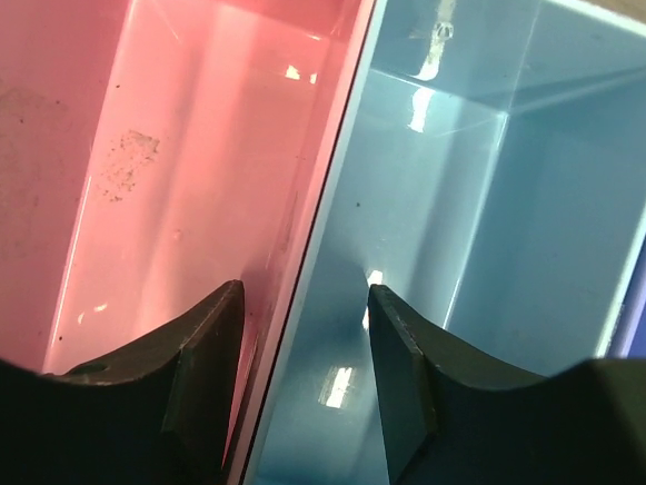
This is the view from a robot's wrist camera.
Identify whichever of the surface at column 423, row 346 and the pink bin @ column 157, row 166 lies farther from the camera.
The pink bin @ column 157, row 166.
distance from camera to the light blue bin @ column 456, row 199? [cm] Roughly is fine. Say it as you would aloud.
Seventeen centimetres.
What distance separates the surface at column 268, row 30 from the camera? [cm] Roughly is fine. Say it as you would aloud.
Sixteen centimetres.
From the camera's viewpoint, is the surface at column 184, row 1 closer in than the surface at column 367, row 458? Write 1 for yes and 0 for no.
1
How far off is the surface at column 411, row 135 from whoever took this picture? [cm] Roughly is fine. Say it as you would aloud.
Seventeen centimetres.
